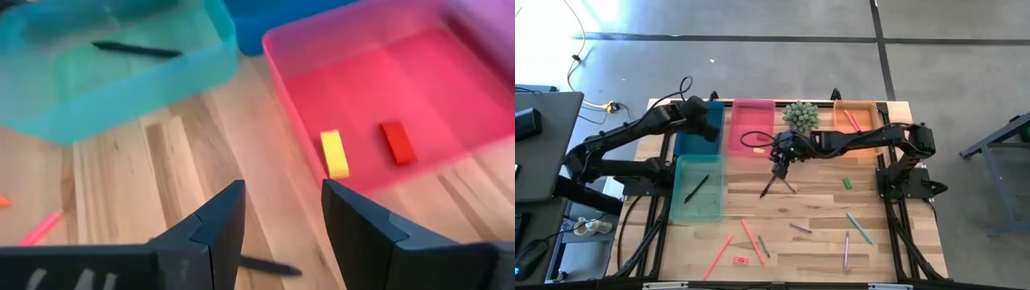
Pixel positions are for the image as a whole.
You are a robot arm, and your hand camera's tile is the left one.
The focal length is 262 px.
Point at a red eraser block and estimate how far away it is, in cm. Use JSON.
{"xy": [398, 142], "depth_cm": 26.7}
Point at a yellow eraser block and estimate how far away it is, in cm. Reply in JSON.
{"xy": [336, 155], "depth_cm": 26.8}
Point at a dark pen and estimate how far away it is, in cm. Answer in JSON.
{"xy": [137, 49], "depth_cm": 36.3}
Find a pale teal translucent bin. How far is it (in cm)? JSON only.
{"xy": [105, 76], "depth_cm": 35.2}
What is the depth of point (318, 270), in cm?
23.2
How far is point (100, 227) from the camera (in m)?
0.264
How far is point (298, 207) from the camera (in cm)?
25.7
